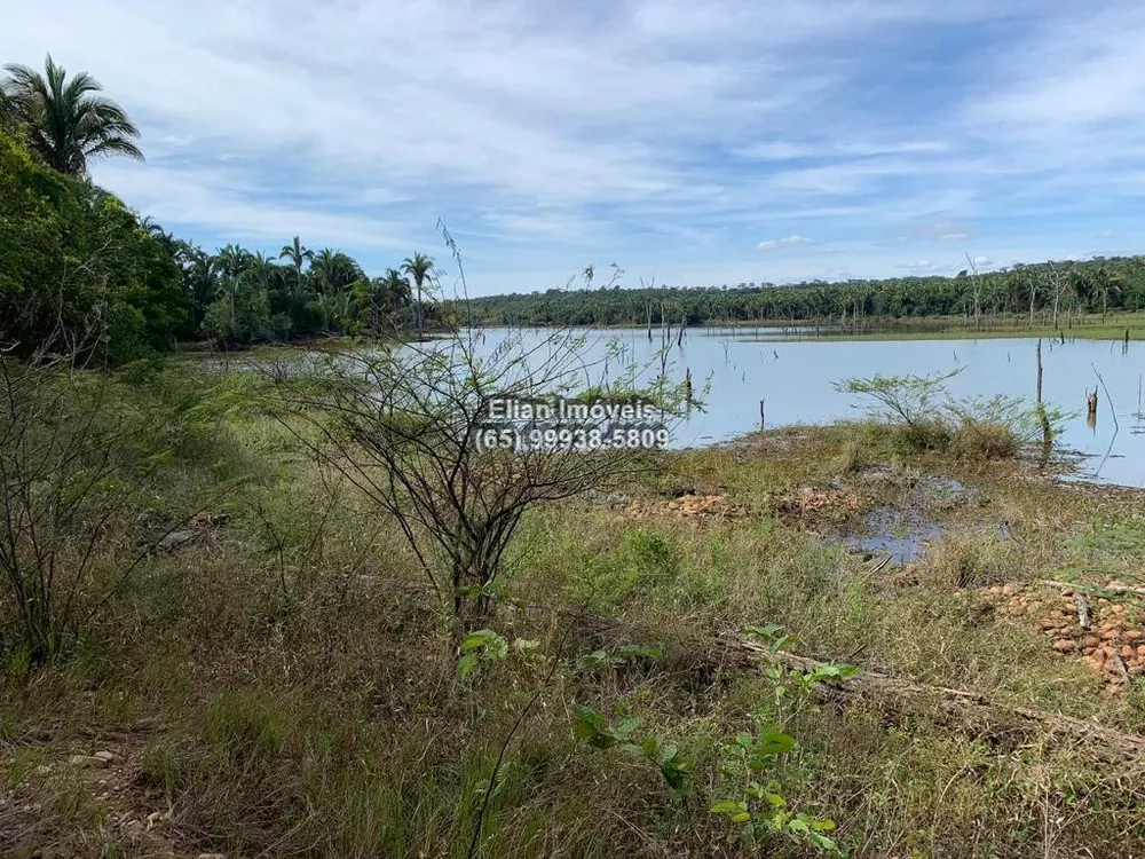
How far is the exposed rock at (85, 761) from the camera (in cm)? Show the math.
Endpoints: (68, 760), (107, 763)
Real span ≈ 11.4 cm
Span in pixels = √((107 − 68)² + (763 − 760)²) = 39 px
Focal length ≈ 680 px
Distance from the camera = focal length × real span / span in pixels = 680 × 11.4 / 39 = 198.8 cm
